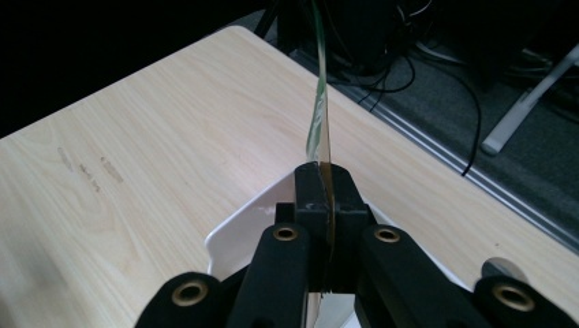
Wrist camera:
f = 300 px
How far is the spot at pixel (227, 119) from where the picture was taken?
It's about 0.415 m away.
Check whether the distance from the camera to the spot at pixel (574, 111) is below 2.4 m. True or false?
True.
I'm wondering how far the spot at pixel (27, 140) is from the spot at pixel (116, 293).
Around 0.256 m.
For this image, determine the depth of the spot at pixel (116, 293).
Maybe 0.293 m.
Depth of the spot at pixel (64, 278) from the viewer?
0.299 m.
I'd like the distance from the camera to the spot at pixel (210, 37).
Close to 0.514 m.
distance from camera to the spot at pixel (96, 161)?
0.373 m.
